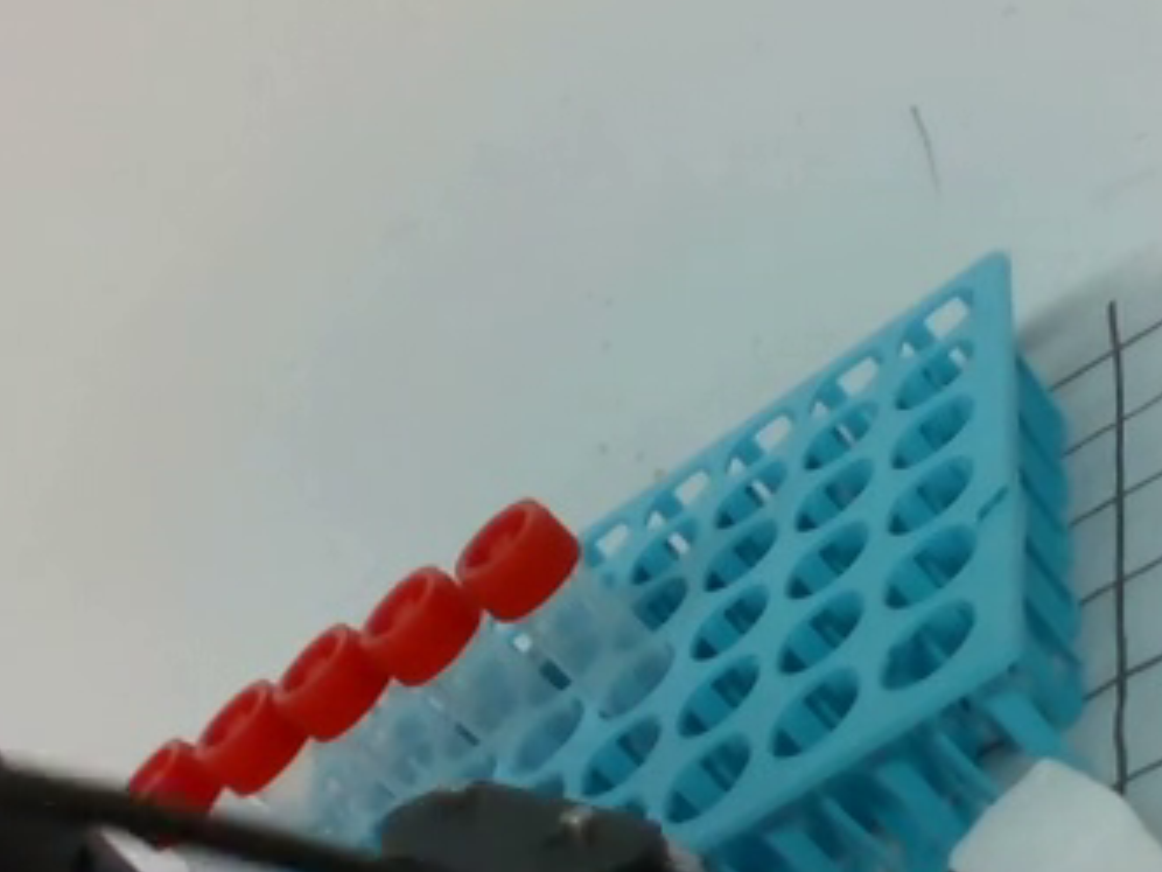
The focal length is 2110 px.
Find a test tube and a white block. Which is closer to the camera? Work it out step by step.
Test tube: pixel (526, 576), depth ≈ 47.4 cm
White block: pixel (1062, 866), depth ≈ 38.5 cm
Comparison: 38.5 < 47.4
Answer: white block
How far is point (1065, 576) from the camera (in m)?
0.485
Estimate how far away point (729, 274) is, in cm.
58.1
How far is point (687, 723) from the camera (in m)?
0.475
